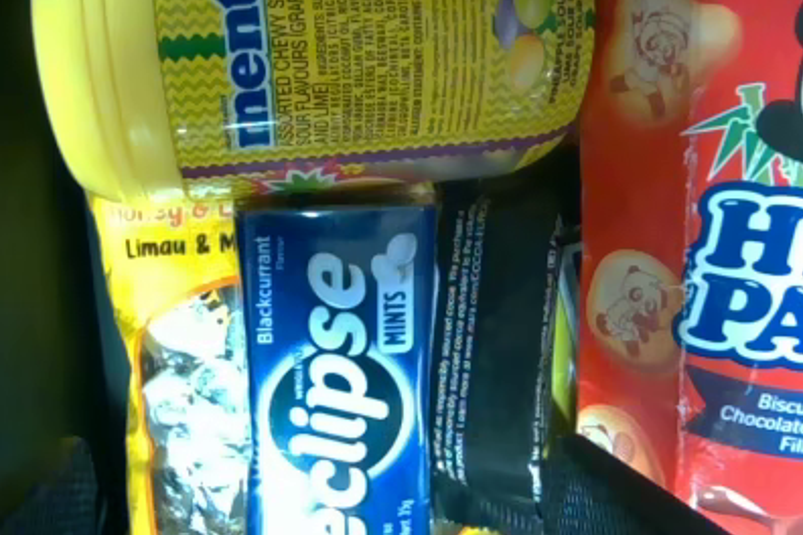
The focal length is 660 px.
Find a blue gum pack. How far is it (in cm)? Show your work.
Pixel: (341, 260)
Opposite edges: (252, 394), (426, 392)
Size in pixels = sqrt((426 - 252)^2 + (394 - 392)^2) = 174 px
True size: about 3.4 cm
Distance from the camera = focal length * true size / size in pixels = 660 * 3.4 / 174 = 12.9 cm
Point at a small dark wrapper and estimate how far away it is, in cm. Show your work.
Pixel: (503, 213)
Opposite edges: (435, 341), (550, 345)
Size in pixels = sqrt((550 - 435)^2 + (345 - 341)^2) = 115 px
True size: about 2.2 cm
Distance from the camera = focal length * true size / size in pixels = 660 * 2.2 / 115 = 12.6 cm
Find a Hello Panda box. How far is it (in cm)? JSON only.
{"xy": [773, 353], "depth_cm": 10.0}
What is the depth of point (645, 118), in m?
0.104
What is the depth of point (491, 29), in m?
0.105
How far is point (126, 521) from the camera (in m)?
0.160
